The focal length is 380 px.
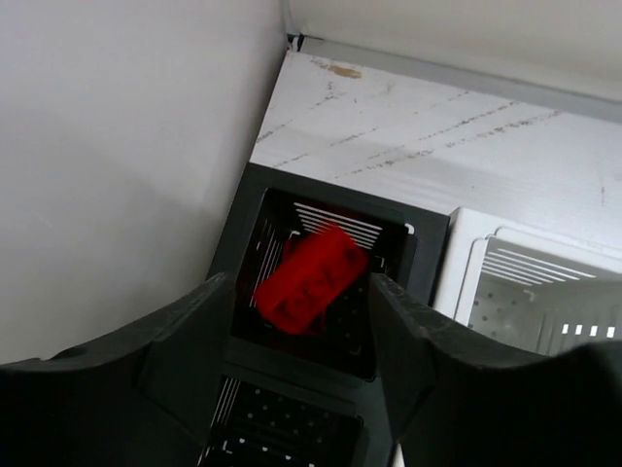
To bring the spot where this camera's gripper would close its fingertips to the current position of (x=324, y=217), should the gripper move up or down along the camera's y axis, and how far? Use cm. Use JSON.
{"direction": "up", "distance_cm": 2.8}

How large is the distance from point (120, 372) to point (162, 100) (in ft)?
0.597

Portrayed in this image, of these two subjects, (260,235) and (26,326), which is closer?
(26,326)

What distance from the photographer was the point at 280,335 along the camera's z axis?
0.207 meters

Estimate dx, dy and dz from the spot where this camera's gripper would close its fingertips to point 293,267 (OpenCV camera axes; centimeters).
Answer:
(-0.5, -0.1, 5.9)

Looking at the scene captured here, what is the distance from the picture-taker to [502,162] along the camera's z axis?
0.320 meters

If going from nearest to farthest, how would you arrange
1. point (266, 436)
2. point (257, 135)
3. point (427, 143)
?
point (266, 436) → point (427, 143) → point (257, 135)

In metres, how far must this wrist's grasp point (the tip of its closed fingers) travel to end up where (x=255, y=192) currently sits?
0.063

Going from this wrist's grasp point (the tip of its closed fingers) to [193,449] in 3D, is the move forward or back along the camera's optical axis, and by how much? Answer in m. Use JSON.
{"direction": "back", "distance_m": 0.047}

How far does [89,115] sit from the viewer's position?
0.161 meters

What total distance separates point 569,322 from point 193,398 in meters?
0.219

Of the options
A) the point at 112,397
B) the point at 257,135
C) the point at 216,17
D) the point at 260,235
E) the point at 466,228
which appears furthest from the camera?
the point at 257,135

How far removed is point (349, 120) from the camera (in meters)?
0.336

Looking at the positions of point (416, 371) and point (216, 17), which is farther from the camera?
point (216, 17)

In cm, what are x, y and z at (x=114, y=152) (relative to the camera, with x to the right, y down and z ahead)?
(-9.6, -4.2, 18.2)

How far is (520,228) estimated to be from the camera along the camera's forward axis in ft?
0.593

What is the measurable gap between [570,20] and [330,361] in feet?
0.986

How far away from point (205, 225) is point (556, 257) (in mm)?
246

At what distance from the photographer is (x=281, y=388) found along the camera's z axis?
172 millimetres

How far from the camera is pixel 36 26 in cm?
12.7

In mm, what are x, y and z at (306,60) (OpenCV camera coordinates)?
(-7, -164, 350)

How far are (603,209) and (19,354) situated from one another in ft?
1.301

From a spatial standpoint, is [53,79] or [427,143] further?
[427,143]

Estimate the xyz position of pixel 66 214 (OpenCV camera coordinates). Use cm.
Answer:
(-10.7, -1.1, 16.3)

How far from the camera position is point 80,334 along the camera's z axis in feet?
0.637

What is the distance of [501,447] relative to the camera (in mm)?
51

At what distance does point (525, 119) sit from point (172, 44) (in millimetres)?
287
